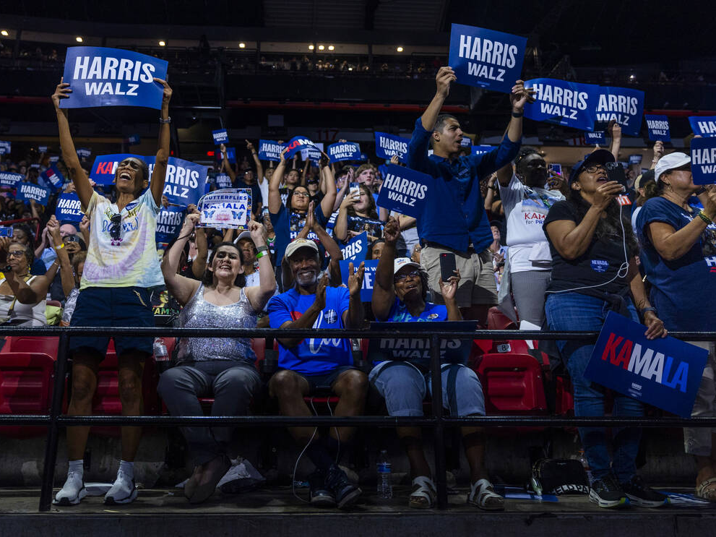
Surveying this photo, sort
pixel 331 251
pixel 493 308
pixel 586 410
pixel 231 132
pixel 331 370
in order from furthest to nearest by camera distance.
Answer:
1. pixel 231 132
2. pixel 331 251
3. pixel 493 308
4. pixel 331 370
5. pixel 586 410

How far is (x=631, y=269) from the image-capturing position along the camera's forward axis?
3500 mm

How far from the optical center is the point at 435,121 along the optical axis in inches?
172

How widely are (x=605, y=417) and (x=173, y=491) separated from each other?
2421mm

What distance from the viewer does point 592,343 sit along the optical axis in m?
3.19

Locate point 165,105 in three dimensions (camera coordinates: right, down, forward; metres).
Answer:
(-1.31, -1.11, 4.11)

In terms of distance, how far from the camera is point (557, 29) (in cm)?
2105

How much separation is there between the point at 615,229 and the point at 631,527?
1552mm

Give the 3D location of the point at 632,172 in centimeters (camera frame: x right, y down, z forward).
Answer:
(628, -220, 1414)

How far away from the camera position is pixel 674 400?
3.08 metres

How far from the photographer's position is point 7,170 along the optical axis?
13649mm

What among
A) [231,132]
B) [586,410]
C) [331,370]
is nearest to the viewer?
[586,410]

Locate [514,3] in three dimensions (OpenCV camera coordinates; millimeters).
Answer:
(4993, -8436, 19579)

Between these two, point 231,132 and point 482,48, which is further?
point 231,132

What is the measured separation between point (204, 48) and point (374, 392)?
50.5 ft

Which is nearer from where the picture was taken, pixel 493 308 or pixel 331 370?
pixel 331 370

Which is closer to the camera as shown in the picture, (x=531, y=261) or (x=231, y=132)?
(x=531, y=261)

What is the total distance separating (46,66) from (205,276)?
51.2ft

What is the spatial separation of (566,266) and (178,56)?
56.6ft

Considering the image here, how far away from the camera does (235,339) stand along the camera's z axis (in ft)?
12.4

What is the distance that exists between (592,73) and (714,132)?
589 inches

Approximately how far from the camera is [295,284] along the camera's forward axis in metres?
4.20

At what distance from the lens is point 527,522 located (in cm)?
284
